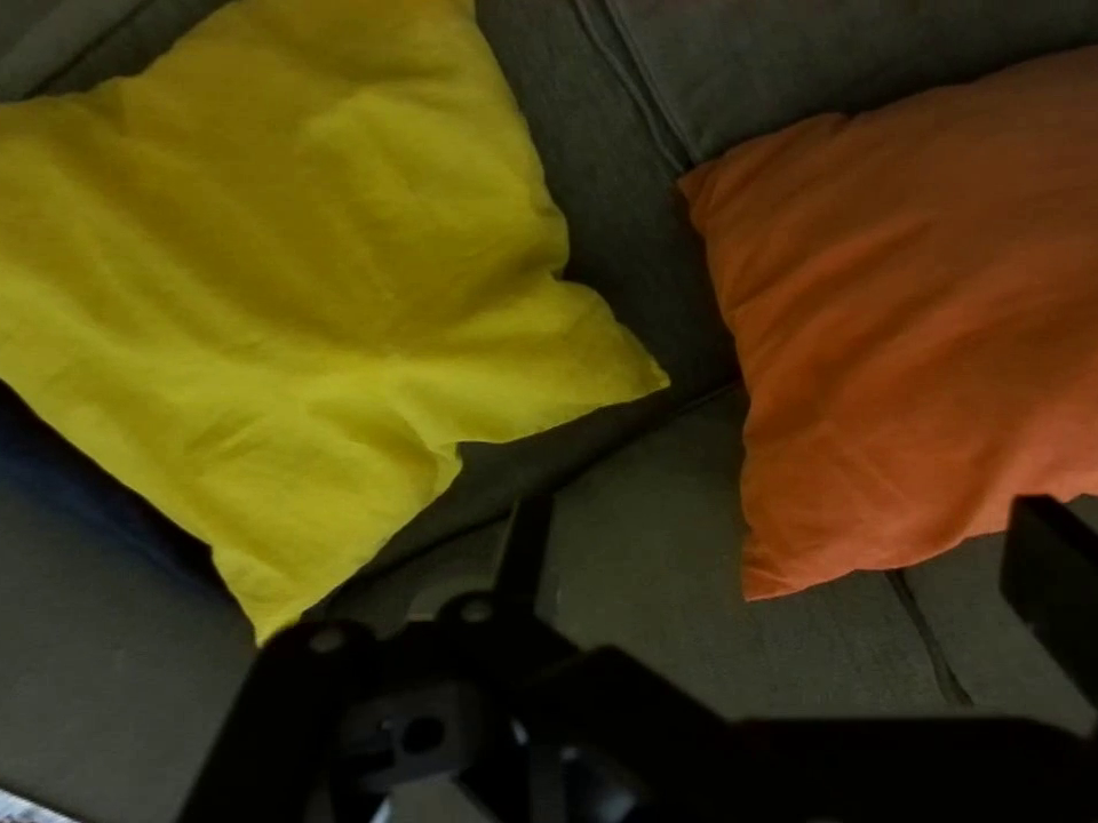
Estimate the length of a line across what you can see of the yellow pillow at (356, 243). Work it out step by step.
Actual size ≈ 38.0 cm
Opposite edges: (36, 411), (534, 151)
Size in pixels = √((534 - 36)² + (411 - 151)²) = 562 px
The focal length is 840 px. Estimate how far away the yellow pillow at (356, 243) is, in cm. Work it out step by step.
Depth = focal length · actual size / size in pixels = 840 · 38.0 / 562 = 56.8 cm
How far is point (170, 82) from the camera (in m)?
0.548
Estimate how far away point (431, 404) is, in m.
0.590
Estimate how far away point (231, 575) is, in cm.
63.8
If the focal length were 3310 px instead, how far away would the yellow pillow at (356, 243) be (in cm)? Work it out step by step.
Depth = focal length · actual size / size in pixels = 3310 · 38.0 / 562 = 223.8 cm
